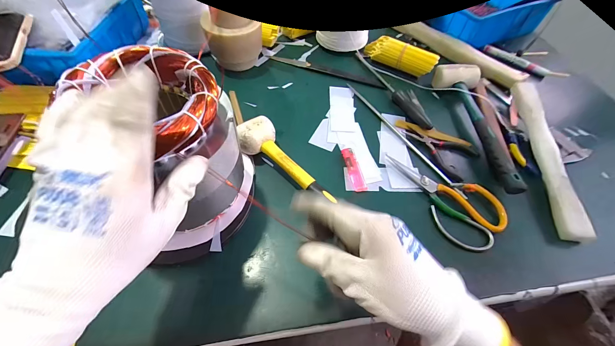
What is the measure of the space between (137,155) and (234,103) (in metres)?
0.344

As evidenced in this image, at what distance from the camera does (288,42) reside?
643 millimetres

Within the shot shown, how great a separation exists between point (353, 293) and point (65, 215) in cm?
18.8

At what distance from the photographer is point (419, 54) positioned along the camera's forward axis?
550mm

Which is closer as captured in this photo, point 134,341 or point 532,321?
point 134,341

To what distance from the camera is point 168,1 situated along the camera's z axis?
1.782ft

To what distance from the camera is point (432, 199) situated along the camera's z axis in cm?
40.2

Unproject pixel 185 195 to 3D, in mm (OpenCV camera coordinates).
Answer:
(-89, 17, 197)

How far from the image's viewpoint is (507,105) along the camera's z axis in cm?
54.8

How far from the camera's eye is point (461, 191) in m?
0.407

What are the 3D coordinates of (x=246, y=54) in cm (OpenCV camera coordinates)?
(-11.9, -23.2, 52.8)

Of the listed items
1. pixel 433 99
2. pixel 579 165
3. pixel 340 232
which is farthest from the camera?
pixel 579 165

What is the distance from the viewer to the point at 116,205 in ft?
0.528

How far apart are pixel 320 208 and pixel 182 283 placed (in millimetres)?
222

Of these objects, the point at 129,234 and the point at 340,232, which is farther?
the point at 340,232

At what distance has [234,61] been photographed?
0.522 metres

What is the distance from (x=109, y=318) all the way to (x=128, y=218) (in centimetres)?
20.1

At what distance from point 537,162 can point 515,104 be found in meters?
0.129

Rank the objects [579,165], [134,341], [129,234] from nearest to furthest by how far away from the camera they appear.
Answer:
1. [129,234]
2. [134,341]
3. [579,165]

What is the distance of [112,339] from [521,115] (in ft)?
2.254

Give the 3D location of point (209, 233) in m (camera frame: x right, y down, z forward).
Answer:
(-0.127, 0.078, 0.349)

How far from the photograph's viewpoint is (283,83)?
1.799 feet

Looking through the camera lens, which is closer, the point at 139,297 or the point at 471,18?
the point at 139,297
